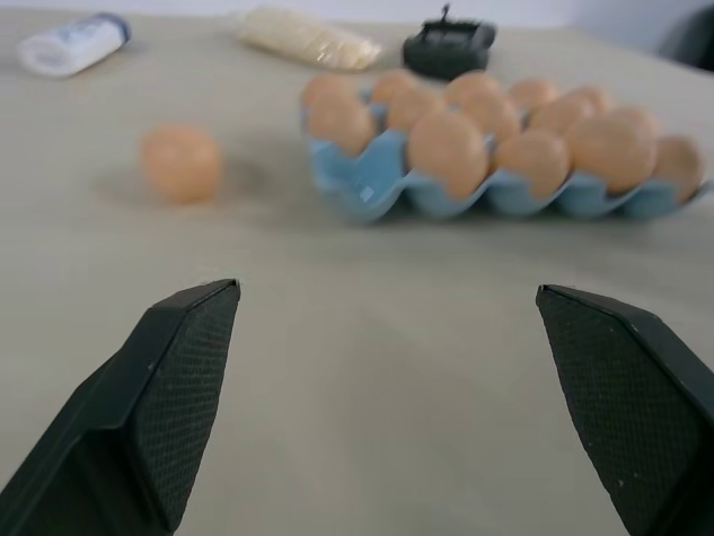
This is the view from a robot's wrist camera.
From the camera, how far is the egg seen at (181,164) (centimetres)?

21.8 cm

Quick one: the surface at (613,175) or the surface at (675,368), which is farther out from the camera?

the surface at (613,175)

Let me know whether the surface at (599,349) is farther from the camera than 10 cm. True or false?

false

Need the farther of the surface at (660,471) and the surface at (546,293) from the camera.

the surface at (546,293)

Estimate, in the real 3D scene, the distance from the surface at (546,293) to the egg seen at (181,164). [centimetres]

18.4 cm

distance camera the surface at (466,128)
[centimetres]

22.9 cm

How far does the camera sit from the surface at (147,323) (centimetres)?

7.2 cm

